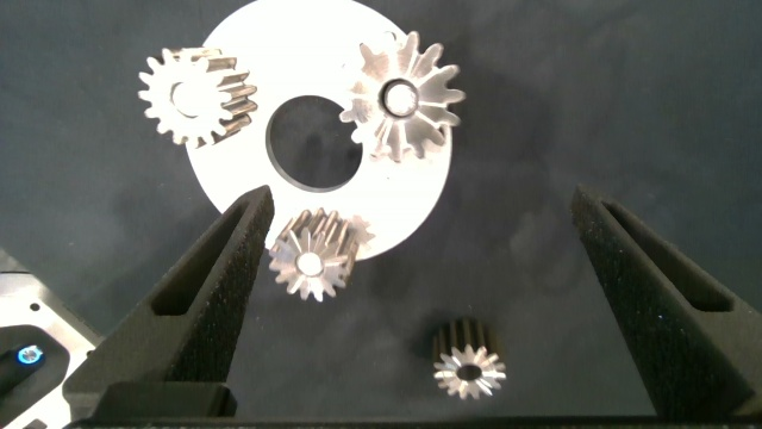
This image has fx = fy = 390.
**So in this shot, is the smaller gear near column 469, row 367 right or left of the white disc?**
Right.

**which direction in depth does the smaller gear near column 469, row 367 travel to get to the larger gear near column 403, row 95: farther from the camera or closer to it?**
Closer.

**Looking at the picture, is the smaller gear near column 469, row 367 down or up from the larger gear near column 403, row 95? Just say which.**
Down.

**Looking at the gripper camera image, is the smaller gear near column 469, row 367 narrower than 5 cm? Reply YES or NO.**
YES.

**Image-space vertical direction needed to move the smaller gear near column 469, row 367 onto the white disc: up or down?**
Up.

